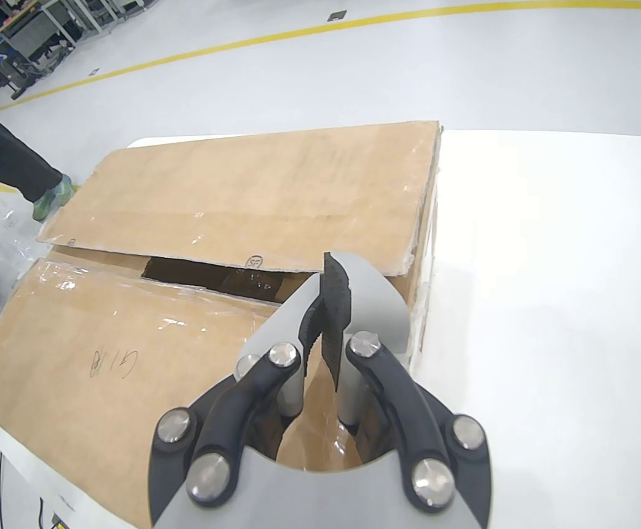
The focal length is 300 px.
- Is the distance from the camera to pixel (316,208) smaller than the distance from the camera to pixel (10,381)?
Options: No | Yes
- Yes
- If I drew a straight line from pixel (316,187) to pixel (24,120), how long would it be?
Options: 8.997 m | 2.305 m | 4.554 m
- 4.554 m
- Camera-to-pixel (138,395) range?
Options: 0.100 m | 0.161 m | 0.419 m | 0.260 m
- 0.161 m
